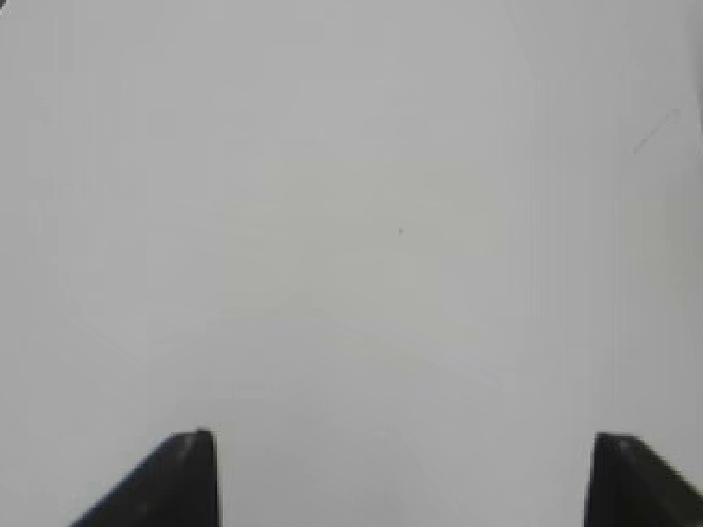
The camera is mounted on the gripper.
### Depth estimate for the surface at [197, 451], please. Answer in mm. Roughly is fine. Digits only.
113

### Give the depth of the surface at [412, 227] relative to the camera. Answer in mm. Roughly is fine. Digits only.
475

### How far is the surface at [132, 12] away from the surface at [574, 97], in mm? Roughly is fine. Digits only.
289

